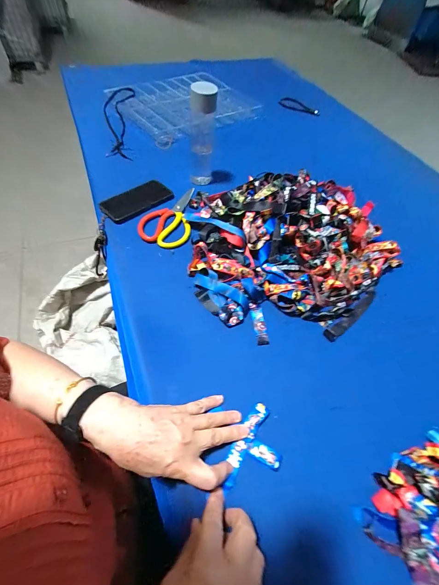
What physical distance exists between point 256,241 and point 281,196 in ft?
0.349

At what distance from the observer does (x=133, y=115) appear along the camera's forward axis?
2.904ft

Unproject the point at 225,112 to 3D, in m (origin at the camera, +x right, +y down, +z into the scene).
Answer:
(0.020, -0.622, 0.927)

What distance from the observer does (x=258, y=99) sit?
105.5 cm

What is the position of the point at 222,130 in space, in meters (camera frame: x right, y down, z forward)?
(0.010, -0.568, 0.939)

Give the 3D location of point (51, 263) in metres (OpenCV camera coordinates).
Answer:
(-0.986, -0.172, 1.498)

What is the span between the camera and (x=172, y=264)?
1.748ft

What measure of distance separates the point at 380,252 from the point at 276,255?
0.705ft

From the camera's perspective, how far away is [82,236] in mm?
1573

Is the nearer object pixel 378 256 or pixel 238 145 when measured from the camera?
pixel 378 256

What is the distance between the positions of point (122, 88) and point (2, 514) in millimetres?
1155

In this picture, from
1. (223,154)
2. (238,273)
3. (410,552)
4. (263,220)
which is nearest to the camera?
(410,552)

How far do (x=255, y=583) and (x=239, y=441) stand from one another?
135 mm

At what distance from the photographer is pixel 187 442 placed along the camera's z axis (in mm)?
302

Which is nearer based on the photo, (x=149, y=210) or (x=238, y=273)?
(x=238, y=273)

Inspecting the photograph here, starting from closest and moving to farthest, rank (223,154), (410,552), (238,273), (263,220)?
(410,552) → (238,273) → (263,220) → (223,154)

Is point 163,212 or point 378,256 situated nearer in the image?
point 378,256

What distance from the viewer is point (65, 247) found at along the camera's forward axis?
1526 millimetres

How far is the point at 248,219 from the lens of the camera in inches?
22.04

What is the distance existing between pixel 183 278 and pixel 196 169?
0.649m

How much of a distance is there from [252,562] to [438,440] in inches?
12.33

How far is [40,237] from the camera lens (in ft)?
5.312

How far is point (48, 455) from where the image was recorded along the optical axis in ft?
0.755
